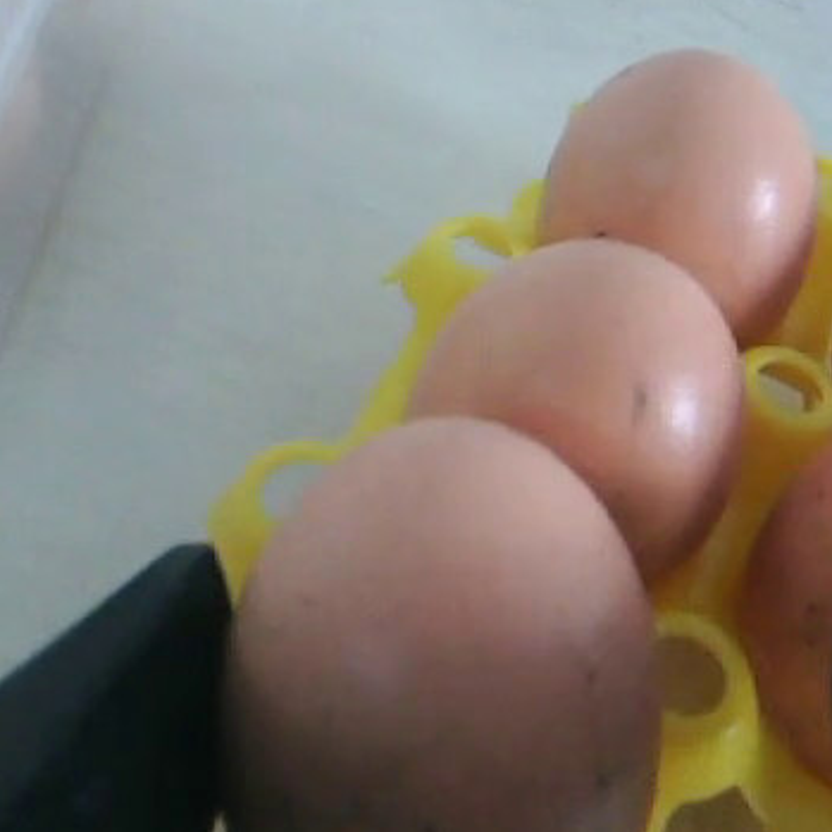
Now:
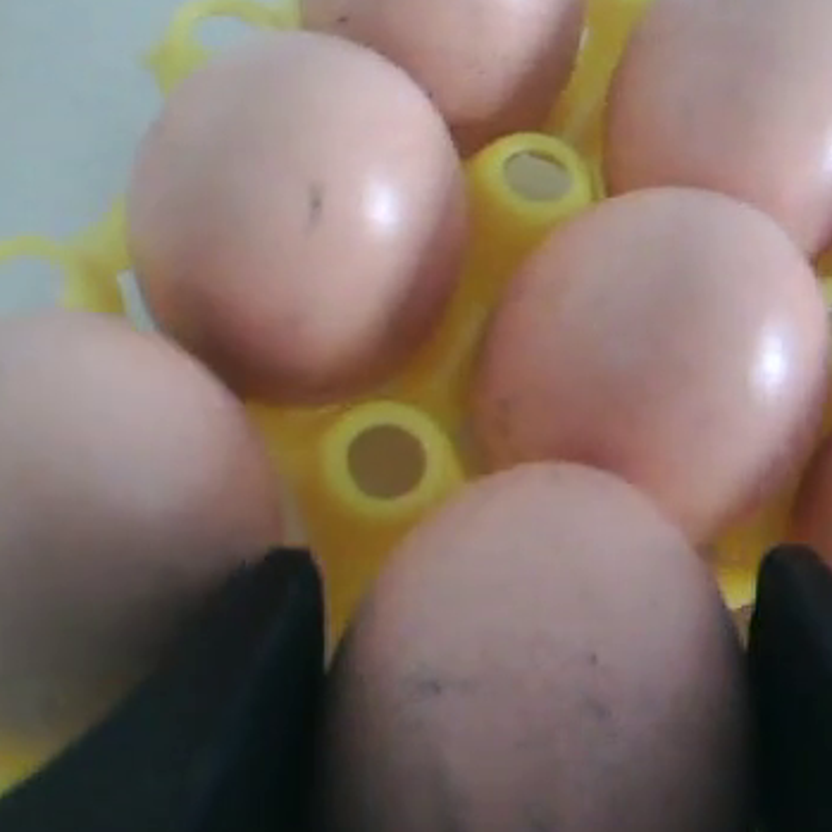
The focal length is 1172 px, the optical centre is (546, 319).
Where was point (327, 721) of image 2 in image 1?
on the gripper
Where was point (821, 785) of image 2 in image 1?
on the gripper
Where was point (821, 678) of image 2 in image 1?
on the gripper
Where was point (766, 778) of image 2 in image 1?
on the gripper
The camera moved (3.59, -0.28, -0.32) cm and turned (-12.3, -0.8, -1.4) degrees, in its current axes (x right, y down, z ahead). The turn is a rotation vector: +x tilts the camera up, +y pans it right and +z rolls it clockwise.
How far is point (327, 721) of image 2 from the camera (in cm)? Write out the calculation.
Match in image 1: it moves with the camera, so can't triangulate
Estimated depth ≈ 10.2 cm
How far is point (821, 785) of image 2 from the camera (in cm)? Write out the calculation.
Match in image 1: it moves with the camera, so can't triangulate
Estimated depth ≈ 9.7 cm
